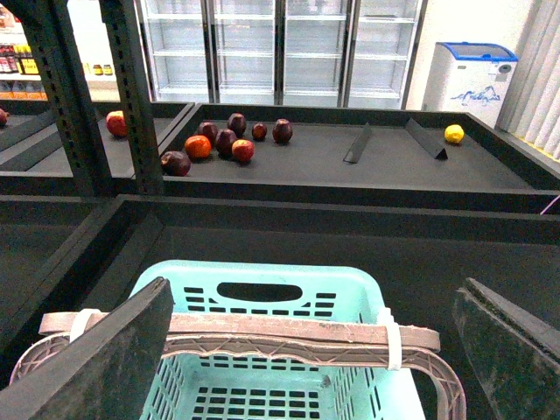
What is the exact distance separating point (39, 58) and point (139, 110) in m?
0.202

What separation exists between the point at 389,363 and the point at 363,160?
1.102 m

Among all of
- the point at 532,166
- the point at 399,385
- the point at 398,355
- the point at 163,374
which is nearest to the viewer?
the point at 398,355

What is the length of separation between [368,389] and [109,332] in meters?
0.354

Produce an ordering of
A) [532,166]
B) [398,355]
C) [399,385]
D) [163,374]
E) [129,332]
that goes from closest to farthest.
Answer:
[129,332] < [398,355] < [399,385] < [163,374] < [532,166]

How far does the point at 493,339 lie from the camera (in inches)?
3.30

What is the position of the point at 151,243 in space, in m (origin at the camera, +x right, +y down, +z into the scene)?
(-0.287, 0.065, 0.784)

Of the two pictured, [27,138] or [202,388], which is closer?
[202,388]

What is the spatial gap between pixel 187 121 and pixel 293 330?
49.77 inches

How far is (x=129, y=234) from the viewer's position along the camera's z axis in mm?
796

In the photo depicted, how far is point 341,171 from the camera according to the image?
3.849 feet

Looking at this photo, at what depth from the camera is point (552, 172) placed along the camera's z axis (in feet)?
3.341

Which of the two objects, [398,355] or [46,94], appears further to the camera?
[46,94]

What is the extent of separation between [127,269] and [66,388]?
2.266ft

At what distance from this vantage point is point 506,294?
67.2 cm

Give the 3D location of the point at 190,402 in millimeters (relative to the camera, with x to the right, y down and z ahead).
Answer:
(-123, 257, 476)

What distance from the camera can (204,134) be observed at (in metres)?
1.293

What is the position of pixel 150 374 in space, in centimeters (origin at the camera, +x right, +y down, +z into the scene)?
(-3.3, 4.1, 8.8)

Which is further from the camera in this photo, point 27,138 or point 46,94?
point 27,138

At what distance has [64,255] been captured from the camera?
64.6cm

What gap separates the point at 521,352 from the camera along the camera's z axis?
0.248 ft

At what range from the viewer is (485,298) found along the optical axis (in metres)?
0.087

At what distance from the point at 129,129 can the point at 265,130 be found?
0.750 m
